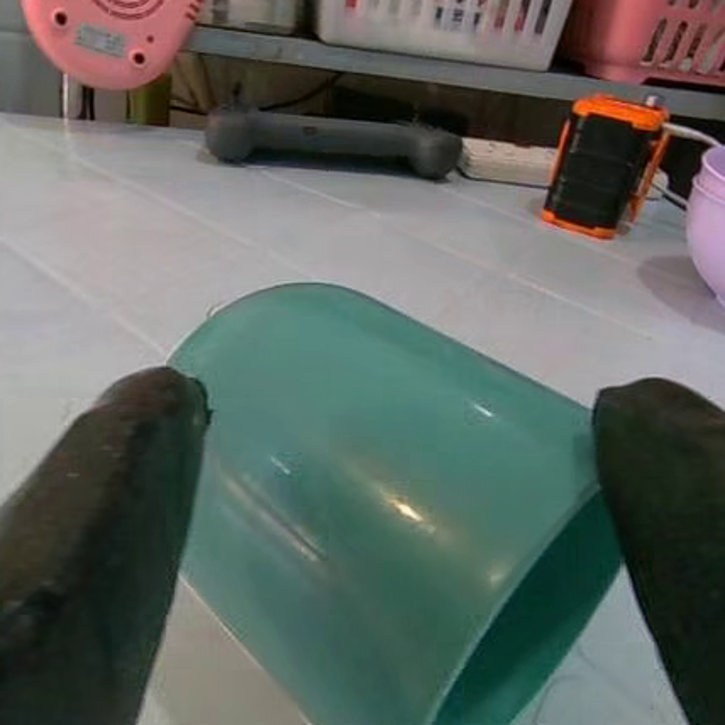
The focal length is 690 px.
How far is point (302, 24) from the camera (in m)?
0.610
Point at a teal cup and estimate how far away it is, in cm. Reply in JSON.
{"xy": [405, 547], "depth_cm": 10.0}
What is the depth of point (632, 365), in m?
0.323
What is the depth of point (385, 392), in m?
0.120
